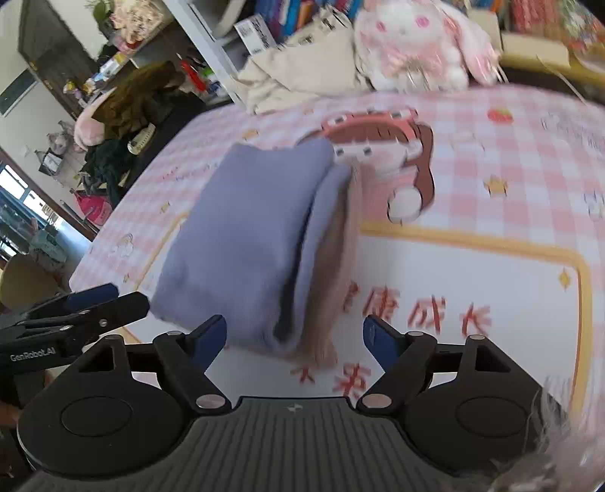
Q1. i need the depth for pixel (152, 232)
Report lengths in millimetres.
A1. 431mm

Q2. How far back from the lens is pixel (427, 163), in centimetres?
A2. 26.4cm

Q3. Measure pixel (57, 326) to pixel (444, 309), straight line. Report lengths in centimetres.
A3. 25.2cm

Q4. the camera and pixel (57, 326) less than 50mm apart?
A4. No

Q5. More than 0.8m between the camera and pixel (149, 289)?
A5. No

